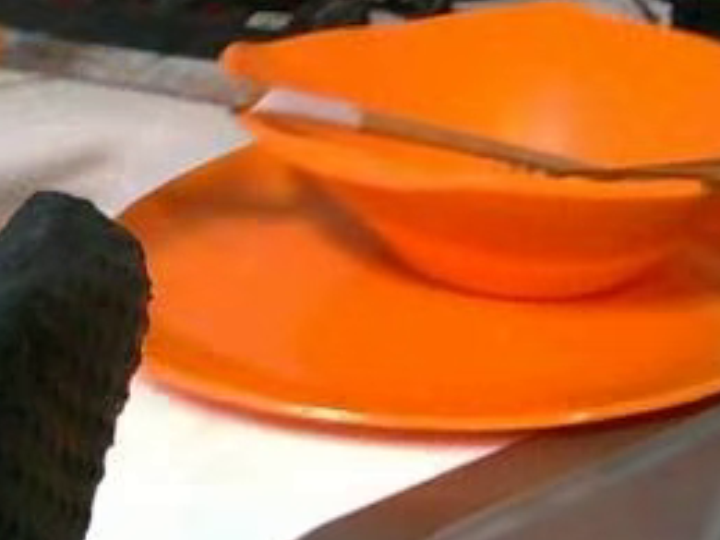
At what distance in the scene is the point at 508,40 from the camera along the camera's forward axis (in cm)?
43.1

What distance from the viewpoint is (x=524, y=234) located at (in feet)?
0.960

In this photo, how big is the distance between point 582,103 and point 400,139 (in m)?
0.113

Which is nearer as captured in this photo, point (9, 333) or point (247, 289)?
point (9, 333)

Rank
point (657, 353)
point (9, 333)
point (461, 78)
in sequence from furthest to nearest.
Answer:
1. point (461, 78)
2. point (657, 353)
3. point (9, 333)

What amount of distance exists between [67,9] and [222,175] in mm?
289

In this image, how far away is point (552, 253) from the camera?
0.996 feet

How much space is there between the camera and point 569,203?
0.269 meters

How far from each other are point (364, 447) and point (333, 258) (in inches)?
3.84

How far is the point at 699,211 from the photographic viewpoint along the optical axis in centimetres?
28.5

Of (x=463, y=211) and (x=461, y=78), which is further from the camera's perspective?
(x=461, y=78)

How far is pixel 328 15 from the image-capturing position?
0.605 m

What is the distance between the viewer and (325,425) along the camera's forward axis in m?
0.290

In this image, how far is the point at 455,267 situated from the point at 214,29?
336 millimetres

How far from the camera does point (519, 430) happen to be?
0.281 meters

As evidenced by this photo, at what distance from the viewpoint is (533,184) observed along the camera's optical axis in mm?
264

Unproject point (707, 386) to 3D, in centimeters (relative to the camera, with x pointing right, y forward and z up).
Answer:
(8.7, 27.4, -2.9)

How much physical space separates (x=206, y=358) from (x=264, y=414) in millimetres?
23

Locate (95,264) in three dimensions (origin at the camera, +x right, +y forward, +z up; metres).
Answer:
(-0.021, 0.092, 0.001)

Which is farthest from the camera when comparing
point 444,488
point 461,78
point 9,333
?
point 461,78

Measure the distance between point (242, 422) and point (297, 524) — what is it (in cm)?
4.4

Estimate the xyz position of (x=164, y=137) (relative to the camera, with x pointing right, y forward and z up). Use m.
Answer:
(-0.088, 0.505, 0.061)
